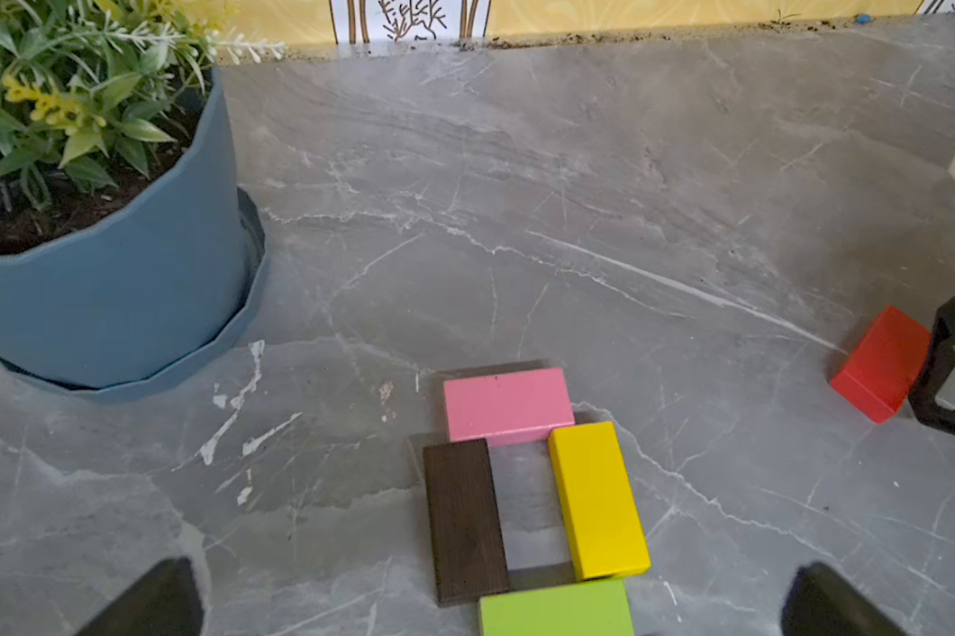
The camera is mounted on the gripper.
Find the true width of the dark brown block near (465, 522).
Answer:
approx. 30 millimeters
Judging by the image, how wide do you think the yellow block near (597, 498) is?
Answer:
approx. 32 millimeters
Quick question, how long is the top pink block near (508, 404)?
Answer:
approx. 60 millimeters
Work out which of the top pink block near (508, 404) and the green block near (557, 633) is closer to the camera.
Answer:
the green block
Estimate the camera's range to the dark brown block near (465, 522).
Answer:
approx. 256 millimeters
